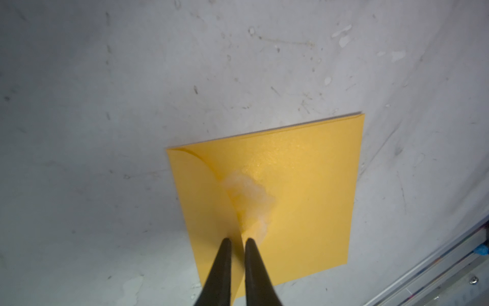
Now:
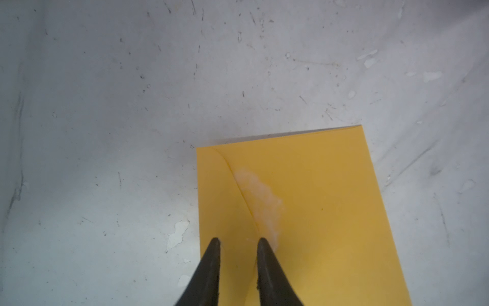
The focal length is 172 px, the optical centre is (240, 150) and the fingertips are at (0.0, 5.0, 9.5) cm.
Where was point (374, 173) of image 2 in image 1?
[357, 165]
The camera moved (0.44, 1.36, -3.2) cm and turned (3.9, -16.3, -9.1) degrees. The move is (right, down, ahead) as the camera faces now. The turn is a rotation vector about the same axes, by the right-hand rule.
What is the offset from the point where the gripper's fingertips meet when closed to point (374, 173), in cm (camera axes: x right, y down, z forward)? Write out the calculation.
Same point in image 1: (357, 165)
Lens distortion: small
Without the rotation = (357, 165) rotated by (-3.9, 16.3, 9.1) degrees = (445, 212)
Disparity in x = 445 - 374 = 71 px
Pixels from centre = 445 - 240 = 205 px
Depth = (focal length * move right - pixels from centre * move ahead) / disparity = (172 * 0.44 - 205 * (-3.2)) / 71 = (75.68 - (-656)) / 71 = 731.68 / 71 = 10.3 cm
Right of the camera = (x - centre x) * depth / focal length = (374 - 240) * 10.3 / 172 = 8.0 cm
Down from the camera = (y - centre y) * depth / focal length = (173 - 150) * 10.3 / 172 = 1.4 cm
Offset = (right, down, depth) - fingertips = (8.0, 1.4, 10.3) - (0.0, 5.0, 9.5) = (8.0, -3.6, 0.8) cm
If I closed now, would that point be between the fingertips? no
